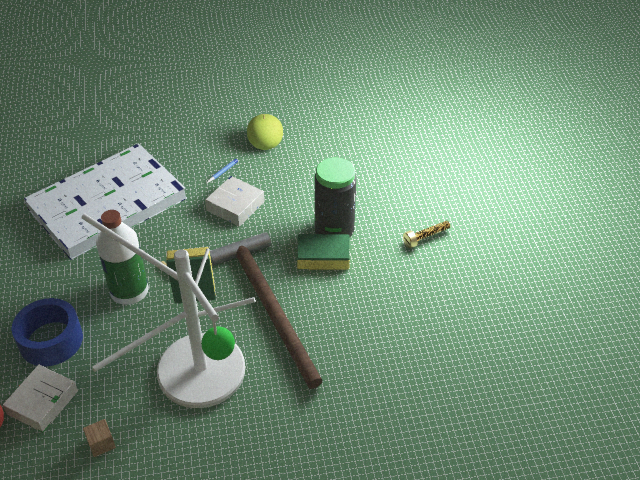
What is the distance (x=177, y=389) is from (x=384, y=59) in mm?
972

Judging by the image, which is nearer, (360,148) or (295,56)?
(360,148)

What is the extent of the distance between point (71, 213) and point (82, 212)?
20mm

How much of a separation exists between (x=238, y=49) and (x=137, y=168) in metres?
0.475

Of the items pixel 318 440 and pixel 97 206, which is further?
pixel 97 206

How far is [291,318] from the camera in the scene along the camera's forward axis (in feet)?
4.680

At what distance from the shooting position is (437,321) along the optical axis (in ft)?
4.664

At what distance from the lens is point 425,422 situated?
1.289 meters

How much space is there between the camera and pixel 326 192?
145.4 cm

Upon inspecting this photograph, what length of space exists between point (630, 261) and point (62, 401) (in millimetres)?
992

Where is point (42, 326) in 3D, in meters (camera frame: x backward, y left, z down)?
(-1.416, 0.462, 0.144)

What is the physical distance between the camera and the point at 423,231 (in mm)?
1535

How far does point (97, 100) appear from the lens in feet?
6.034

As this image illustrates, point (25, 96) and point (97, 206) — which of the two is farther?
point (25, 96)

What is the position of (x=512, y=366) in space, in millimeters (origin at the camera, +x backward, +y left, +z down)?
(-1359, -307, 202)

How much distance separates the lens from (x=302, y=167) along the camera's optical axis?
5.539ft

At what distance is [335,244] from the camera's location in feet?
4.926
